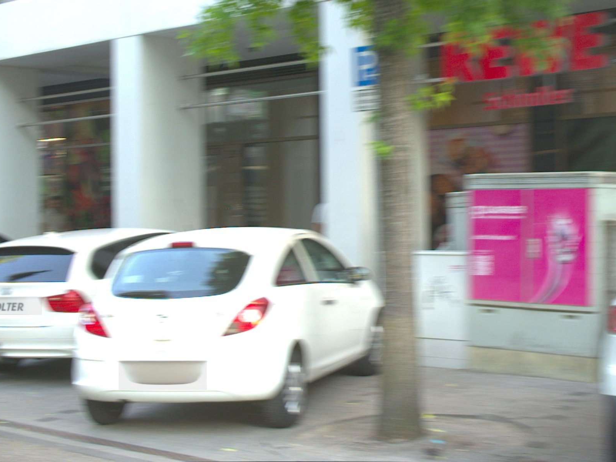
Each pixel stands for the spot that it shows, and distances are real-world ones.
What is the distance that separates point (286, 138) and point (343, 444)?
14782 millimetres

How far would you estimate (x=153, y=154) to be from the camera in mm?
17126

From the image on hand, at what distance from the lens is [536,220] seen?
11763 millimetres

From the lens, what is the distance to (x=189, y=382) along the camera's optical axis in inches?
374

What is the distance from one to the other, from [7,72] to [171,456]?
12.3 m

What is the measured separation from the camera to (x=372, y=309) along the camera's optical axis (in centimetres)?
1177

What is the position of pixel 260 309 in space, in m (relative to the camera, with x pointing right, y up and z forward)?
(-0.34, -0.57, 9.56)

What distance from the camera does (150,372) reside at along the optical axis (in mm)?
9605

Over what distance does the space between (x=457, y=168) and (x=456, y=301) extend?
5820mm

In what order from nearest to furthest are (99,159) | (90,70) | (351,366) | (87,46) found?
(351,366) → (87,46) → (90,70) → (99,159)

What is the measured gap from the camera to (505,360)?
475 inches

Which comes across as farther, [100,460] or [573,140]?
[573,140]

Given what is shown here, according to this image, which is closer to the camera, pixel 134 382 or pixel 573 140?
pixel 134 382

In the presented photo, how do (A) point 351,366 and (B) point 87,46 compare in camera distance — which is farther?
(B) point 87,46

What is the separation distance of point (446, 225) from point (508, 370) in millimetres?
6433

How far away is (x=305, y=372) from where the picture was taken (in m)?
9.93

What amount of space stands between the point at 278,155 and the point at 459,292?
38.4 ft

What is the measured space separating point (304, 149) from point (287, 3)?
14.7 meters

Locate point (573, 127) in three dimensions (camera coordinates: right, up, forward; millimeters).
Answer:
(3340, 1293, 16620)

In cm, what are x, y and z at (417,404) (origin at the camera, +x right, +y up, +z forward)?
(77, -120, 921)

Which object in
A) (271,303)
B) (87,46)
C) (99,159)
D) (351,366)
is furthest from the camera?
(99,159)

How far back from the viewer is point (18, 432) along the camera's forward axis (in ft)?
33.4

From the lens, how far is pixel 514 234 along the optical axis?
1196cm
